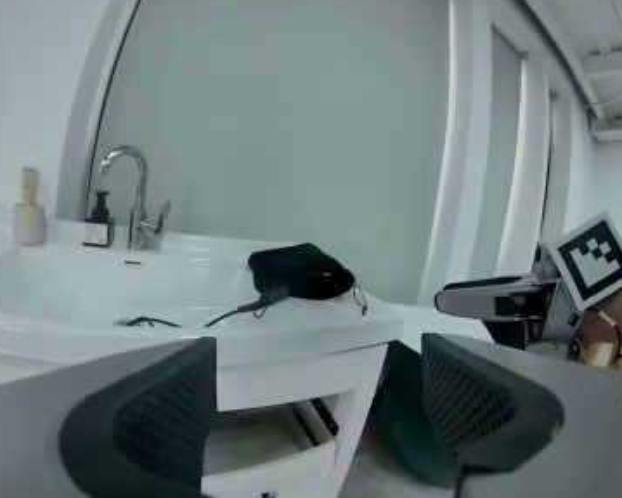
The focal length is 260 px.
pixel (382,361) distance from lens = 48.7 cm.
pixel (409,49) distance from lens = 108.4 cm.
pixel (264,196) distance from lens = 95.7 cm.
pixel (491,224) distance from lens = 163.2 cm.
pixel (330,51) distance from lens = 92.2 cm.
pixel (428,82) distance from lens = 117.8 cm.
